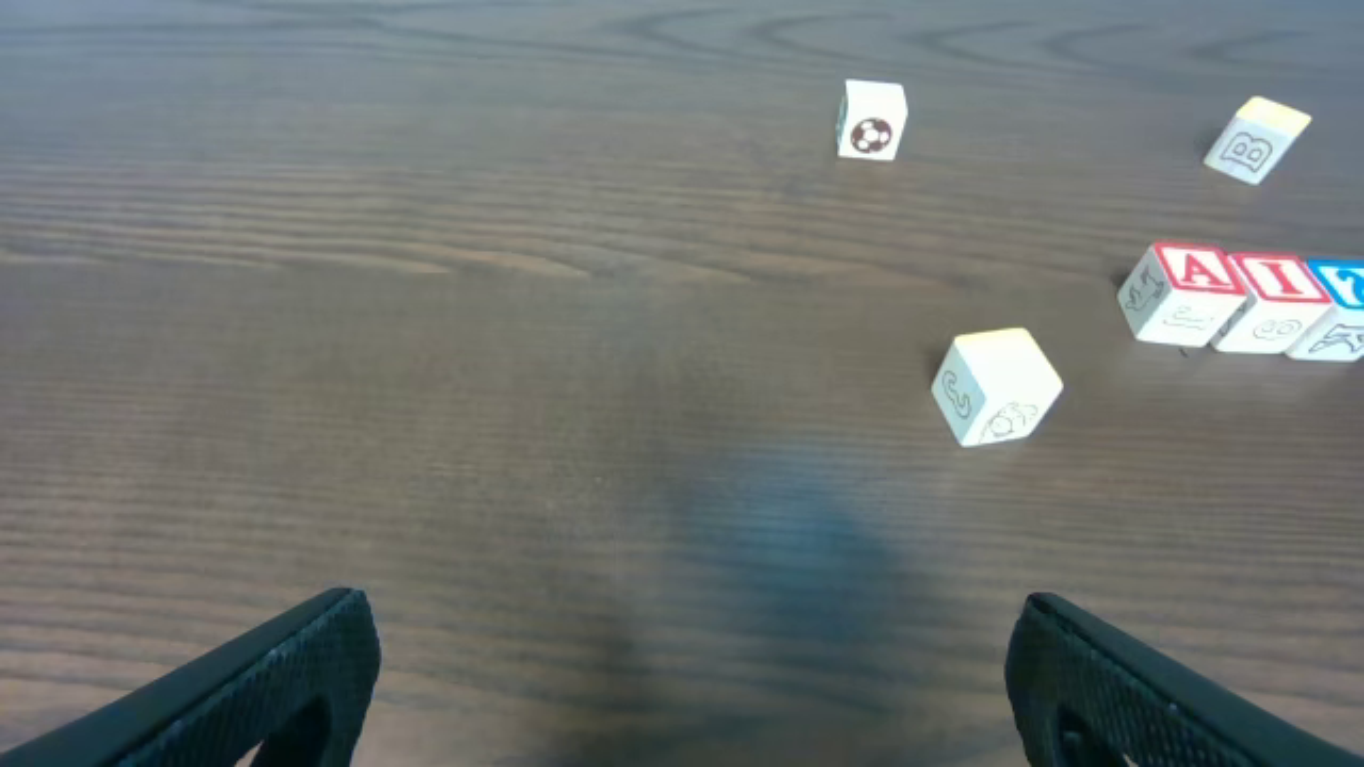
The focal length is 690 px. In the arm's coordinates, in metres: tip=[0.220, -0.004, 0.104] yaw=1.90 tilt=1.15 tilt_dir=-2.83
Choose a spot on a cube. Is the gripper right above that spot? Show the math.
Cube: pixel (1177, 292)
Spot straight below the gripper: below the picture
Error right in the picture ≈ 0.200 m
Error up in the picture ≈ 0.171 m
Picture right, in the arm's axes = (cos(yaw), sin(yaw)) = (cos(1.90), sin(1.90)) = (-0.323, 0.946)
Picture up, in the arm's axes = (-sin(yaw), cos(yaw)) = (-0.946, -0.323)
Move = error right × picture right + error up × picture up = 0.200 × (-0.323, 0.946) + 0.171 × (-0.946, -0.323) = (-0.226, 0.134) m
Target = tip + move = (0.220, -0.004) + (-0.226, 0.134) = (-0.006, 0.130) m
Distance to move = √((-0.226)² + 0.134²) = 0.263 m
Lined up (within 0.02 m)? 0.263 ≥ 0.02, so no
